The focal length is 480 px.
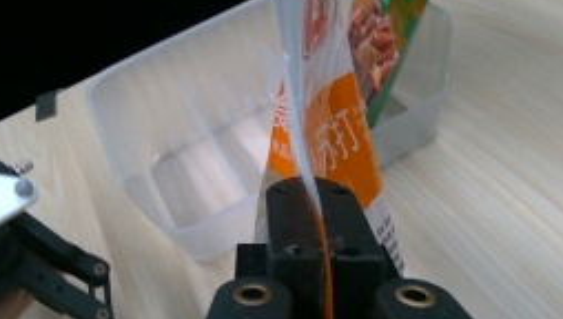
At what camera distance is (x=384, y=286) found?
7.4 centimetres

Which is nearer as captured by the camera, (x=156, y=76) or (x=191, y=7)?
(x=156, y=76)

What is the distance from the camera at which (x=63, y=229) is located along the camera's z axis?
38.1 cm

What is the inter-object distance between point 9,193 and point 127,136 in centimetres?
20.6

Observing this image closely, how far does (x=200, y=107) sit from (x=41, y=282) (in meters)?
0.222

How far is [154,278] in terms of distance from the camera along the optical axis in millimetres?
334

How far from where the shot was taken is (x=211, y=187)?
1.260ft

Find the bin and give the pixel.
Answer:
[231, 151]

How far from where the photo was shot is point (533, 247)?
11.78 inches

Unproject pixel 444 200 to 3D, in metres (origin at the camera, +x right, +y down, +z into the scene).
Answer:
(0.111, 0.028, 0.335)

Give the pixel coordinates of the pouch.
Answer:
[318, 122]

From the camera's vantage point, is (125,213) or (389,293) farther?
(125,213)

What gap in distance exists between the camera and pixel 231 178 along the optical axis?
387mm

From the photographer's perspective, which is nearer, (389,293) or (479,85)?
(389,293)

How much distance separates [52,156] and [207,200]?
0.180 meters

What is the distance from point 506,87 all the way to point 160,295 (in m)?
0.313

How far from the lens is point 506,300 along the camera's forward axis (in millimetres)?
280

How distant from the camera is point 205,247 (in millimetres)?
316

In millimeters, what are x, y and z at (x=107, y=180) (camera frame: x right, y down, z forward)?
(-152, 18, 411)
